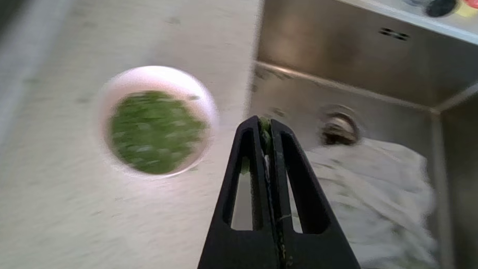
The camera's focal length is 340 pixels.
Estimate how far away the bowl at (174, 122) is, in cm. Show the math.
Real span ≈ 13.2 cm
Endpoints: (98, 122), (217, 122)
Span in the image = 217 − 98 = 119 px
Depth = focal length × real span / span in the image = 340 × 13.2 / 119 = 37.7 cm
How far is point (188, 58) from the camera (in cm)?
45.3
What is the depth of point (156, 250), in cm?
36.2
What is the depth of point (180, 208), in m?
0.383
